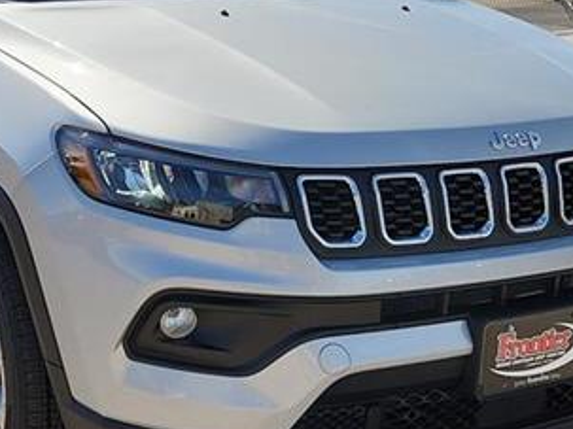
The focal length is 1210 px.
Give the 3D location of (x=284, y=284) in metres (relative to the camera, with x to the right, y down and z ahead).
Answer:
(0.00, 0.14, 2.51)

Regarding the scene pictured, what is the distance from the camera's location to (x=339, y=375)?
254cm

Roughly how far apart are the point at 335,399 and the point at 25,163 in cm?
87

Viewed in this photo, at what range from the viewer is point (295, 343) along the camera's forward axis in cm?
253

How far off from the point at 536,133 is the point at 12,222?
4.05ft

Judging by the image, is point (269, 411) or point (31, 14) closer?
point (269, 411)

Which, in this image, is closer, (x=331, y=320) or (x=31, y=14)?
(x=331, y=320)

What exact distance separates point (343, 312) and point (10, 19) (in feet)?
4.12

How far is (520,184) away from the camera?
9.15 ft

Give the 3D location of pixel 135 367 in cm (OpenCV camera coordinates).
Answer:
(-32, 33, 257)

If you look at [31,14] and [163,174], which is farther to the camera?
[31,14]

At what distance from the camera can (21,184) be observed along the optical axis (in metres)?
2.73

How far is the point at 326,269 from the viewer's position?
2.53m

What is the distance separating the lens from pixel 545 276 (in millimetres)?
2792

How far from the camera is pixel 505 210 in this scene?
275cm

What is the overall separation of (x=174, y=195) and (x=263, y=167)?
20 centimetres

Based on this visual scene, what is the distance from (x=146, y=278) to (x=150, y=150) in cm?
28

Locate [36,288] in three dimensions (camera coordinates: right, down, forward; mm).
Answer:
(-564, 167, 2716)

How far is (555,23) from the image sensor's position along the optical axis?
14.4 meters

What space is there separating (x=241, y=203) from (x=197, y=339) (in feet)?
0.99

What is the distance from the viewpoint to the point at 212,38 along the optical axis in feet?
10.2
